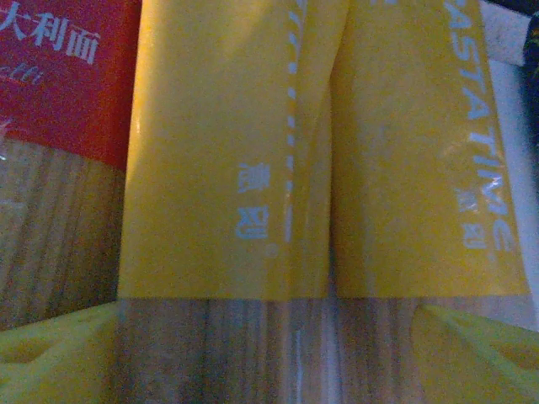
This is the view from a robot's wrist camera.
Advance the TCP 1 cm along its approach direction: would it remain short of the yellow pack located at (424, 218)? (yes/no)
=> Yes.
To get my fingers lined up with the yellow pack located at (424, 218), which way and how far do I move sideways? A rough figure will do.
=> Right by 0.05 m.
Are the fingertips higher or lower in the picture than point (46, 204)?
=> Lower.
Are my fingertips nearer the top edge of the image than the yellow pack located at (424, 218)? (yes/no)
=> No.
